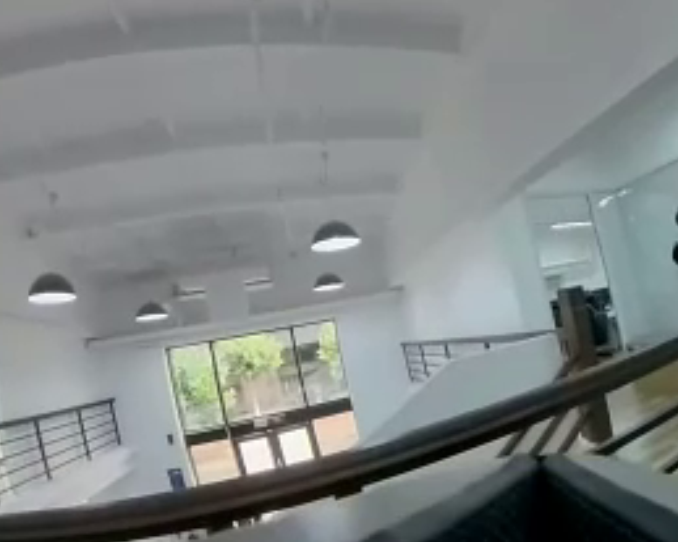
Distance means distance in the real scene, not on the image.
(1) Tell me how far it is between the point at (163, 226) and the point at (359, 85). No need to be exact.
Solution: about 4.3 meters
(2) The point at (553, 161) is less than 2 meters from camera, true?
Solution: no
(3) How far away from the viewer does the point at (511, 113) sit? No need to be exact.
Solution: about 2.8 meters
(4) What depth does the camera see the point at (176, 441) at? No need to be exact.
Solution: about 8.0 meters
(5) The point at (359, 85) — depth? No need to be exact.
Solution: about 4.2 meters
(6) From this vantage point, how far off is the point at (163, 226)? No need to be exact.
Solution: about 7.0 meters
